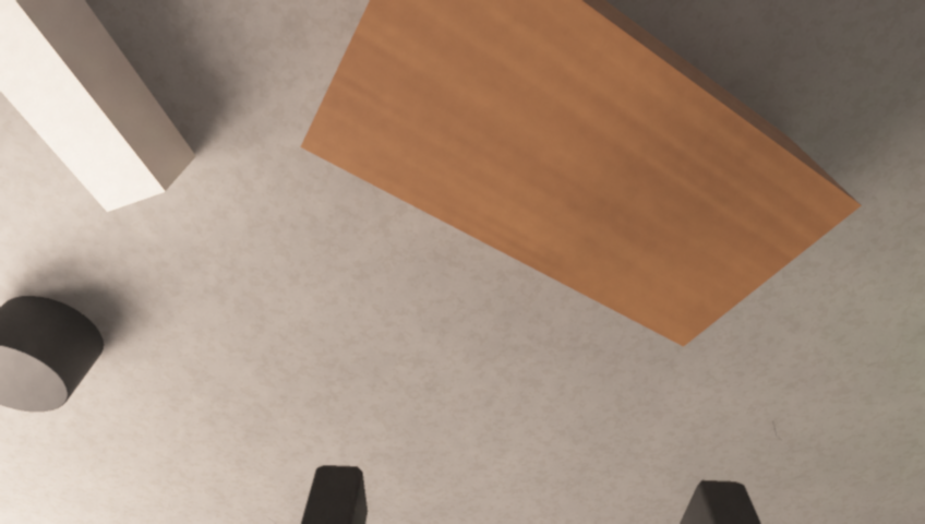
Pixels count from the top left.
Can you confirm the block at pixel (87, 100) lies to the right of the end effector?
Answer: No.
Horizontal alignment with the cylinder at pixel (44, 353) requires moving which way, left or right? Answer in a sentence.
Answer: Relative to my fingers, the cylinder at pixel (44, 353) is on my left.
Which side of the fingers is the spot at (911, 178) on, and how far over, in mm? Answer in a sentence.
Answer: In the left-right direction, the spot at (911, 178) is displaced from the claw by 112 mm right.
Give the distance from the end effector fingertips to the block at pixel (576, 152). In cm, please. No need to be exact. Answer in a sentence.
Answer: Measured from the fingertips, the block at pixel (576, 152) is 8 cm away.
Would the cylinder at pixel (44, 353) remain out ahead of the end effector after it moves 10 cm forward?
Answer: No.
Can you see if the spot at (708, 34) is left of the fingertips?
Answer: No.
